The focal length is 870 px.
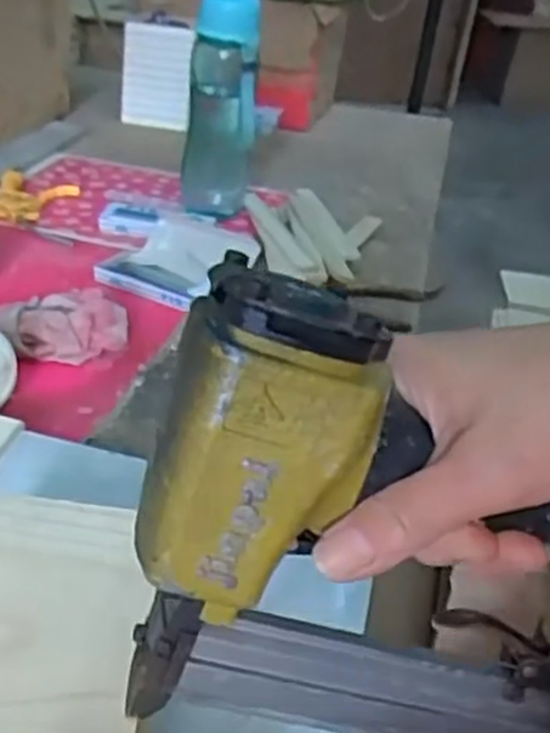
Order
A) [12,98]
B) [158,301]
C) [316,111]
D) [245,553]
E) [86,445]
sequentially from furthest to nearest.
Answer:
1. [316,111]
2. [12,98]
3. [158,301]
4. [86,445]
5. [245,553]

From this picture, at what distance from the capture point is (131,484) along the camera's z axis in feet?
1.811

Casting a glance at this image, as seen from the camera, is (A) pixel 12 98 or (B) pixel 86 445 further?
(A) pixel 12 98

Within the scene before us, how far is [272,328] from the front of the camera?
0.835 ft

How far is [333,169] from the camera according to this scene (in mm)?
1294

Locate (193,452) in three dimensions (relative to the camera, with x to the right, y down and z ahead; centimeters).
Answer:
(-2.4, 2.6, 25.9)

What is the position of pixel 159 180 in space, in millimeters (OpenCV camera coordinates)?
(-151, -240, 1144)

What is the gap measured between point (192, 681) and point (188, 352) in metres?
0.126

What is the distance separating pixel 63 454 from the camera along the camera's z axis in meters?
0.565

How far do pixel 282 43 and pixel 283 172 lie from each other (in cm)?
29.1

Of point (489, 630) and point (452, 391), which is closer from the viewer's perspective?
point (452, 391)

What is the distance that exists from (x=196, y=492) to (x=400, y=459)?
0.226ft

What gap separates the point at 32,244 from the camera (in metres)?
0.912

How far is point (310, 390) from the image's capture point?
25.7 centimetres

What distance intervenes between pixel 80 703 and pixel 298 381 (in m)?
0.162

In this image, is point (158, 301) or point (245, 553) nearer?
point (245, 553)

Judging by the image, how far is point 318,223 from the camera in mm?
1051

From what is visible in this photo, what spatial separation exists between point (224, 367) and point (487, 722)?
0.629 ft

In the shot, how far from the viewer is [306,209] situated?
1.108 meters

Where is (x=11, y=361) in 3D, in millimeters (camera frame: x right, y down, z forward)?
(-194, -4, 629)

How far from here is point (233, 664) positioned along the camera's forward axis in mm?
309

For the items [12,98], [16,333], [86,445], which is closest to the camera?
[86,445]

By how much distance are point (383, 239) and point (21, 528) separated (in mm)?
730
